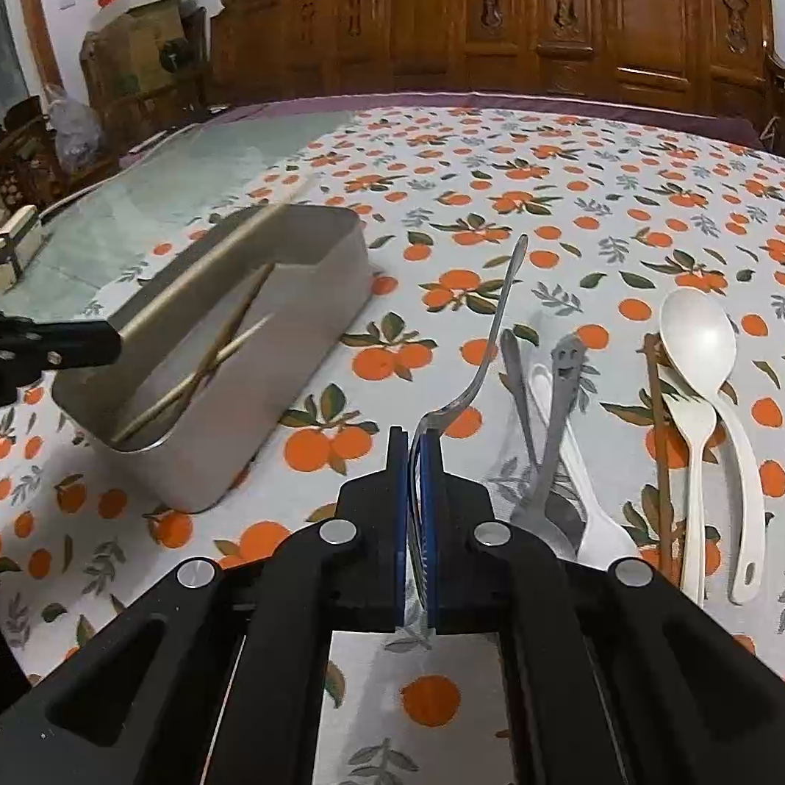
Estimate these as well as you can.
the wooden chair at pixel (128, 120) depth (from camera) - 57.4in.
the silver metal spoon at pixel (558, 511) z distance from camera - 6.8in.
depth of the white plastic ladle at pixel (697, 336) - 8.4in.
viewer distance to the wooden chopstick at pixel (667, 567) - 5.7in.
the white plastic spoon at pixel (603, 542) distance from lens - 5.7in.
